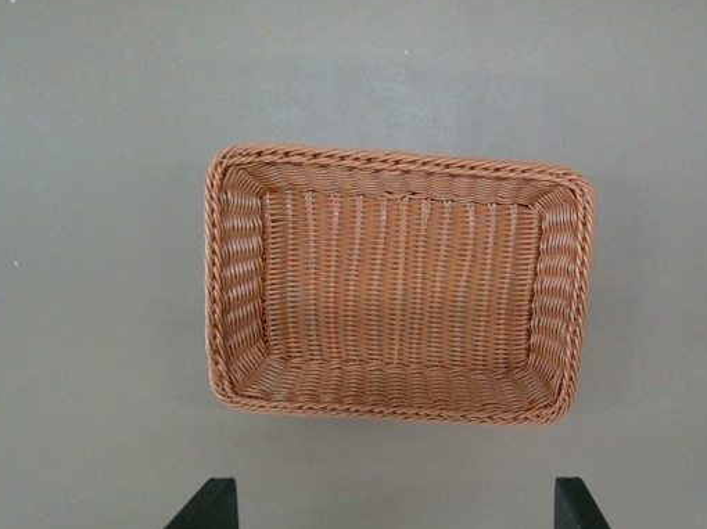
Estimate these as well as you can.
Prompt: gripper has to go right for the basket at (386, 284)?
(A) Yes
(B) No
Response: (B) No

Prompt: By how much should the gripper move forward to bring its tips level with the basket?
(A) 0.964 m
(B) 0.605 m
(C) 0.239 m
(D) 0.380 m
Response: (D) 0.380 m

